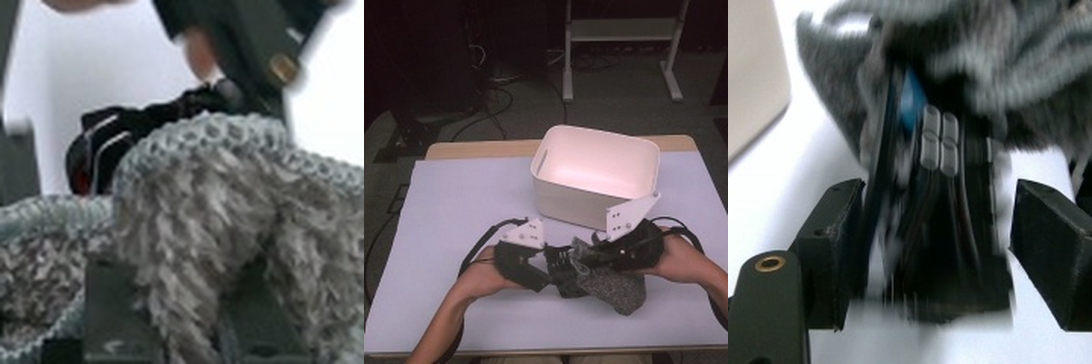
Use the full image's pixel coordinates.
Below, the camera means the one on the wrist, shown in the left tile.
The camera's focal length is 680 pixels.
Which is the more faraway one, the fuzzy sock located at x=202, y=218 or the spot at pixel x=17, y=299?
The spot at pixel x=17, y=299

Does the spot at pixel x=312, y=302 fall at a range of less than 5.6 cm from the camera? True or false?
False

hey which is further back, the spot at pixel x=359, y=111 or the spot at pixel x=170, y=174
The spot at pixel x=359, y=111

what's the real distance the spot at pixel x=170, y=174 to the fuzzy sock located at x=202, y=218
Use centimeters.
Roughly 0.7 cm

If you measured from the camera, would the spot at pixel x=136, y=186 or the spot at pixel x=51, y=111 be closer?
The spot at pixel x=136, y=186

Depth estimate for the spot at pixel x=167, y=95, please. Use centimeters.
Roughly 33.9 cm

